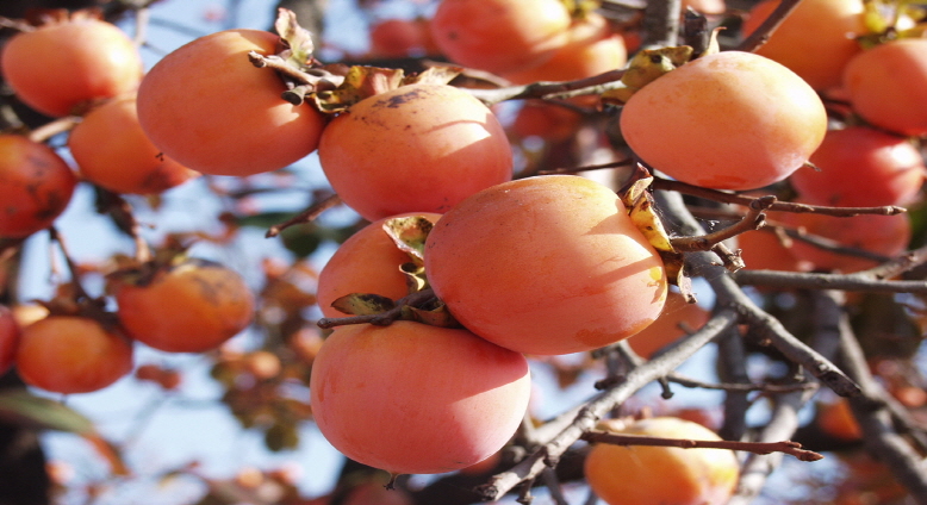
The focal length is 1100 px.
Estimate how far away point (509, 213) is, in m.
0.303
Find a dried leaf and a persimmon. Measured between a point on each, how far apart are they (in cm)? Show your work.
Dried leaf: pixel (647, 70), depth ≈ 37.3 cm
Persimmon: pixel (546, 266), depth ≈ 29.6 cm
Gap across the image ≈ 7.7 cm
Depth gap = 37.3 - 29.6 = 7.7 cm
Straight-line distance = sqrt(gap across the image^2 + depth gap^2) = sqrt(7.7^2 + 7.7^2) = 10.9 cm
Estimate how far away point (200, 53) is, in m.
0.374
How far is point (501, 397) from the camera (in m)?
0.322
